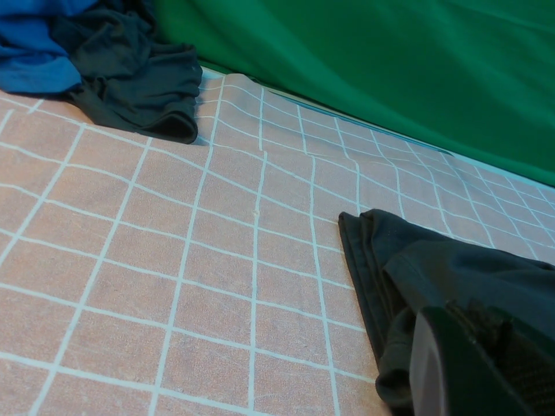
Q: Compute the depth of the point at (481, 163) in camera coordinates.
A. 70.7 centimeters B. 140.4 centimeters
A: A. 70.7 centimeters
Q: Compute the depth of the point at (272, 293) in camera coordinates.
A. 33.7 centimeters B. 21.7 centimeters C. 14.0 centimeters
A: A. 33.7 centimeters
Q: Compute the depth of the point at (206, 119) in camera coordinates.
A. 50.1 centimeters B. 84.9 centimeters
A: A. 50.1 centimeters
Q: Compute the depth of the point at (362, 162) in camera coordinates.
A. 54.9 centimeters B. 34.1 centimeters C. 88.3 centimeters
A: A. 54.9 centimeters
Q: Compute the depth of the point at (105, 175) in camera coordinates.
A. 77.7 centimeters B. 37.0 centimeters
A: B. 37.0 centimeters
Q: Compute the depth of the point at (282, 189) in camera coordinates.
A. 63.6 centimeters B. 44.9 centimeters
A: B. 44.9 centimeters
